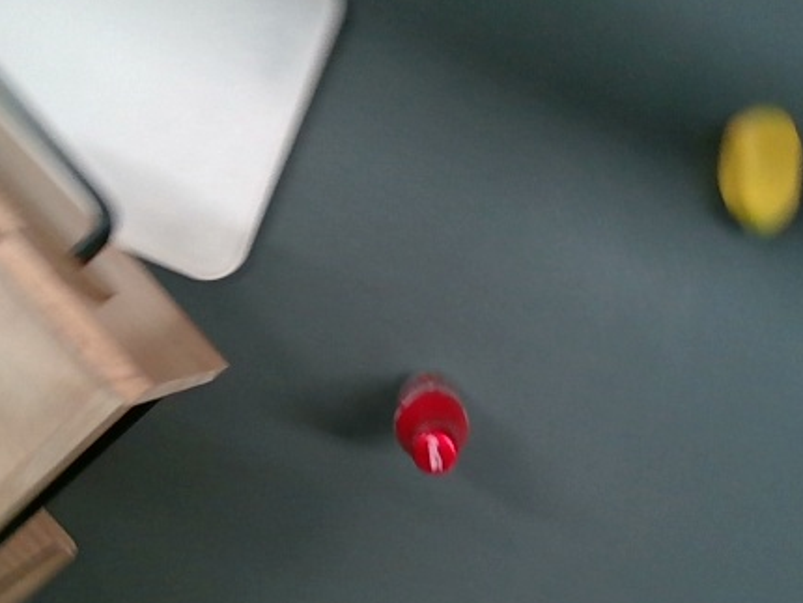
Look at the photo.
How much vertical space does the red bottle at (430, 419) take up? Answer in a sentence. As it sits, the red bottle at (430, 419) is 18.7 centimeters tall.
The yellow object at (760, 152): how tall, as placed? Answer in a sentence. As it sits, the yellow object at (760, 152) is 4.4 centimeters tall.
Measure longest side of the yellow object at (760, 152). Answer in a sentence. At full length, the yellow object at (760, 152) measures close to 9.4 centimeters.
